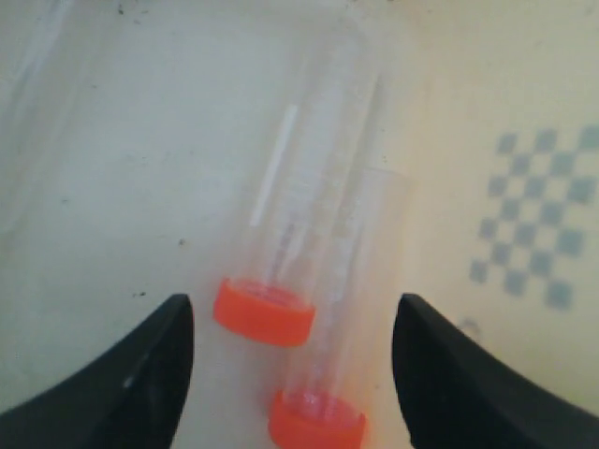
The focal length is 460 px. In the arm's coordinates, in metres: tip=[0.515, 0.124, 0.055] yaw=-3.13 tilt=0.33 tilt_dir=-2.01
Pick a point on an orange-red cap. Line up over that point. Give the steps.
Orange-red cap: pixel (265, 313)
Going straight down, the gripper lands at: (273, 284)
Gap right in the picture ≈ -0.004 m
Gap up in the picture ≈ -0.010 m
Picture right, in the arm's axes = (cos(yaw), sin(yaw)) = (cos(-3.13), sin(-3.13)) = (-1.000, -0.012)
Picture up, in the arm's axes = (-sin(yaw), cos(yaw)) = (0.012, -1.000)
Move = gap right × picture right + gap up × picture up = -0.004 × (-1.000, -0.012) + (-0.010) × (0.012, -1.000) = (0.004, 0.010) m
Goal = tip + move = (0.515, 0.124) + (0.004, 0.010) = (0.519, 0.134) m
Length of the move = √(0.004² + 0.010²) = 0.011 m
Lined up before moving (within 0.02 m)? 0.011 < 0.02, so yes
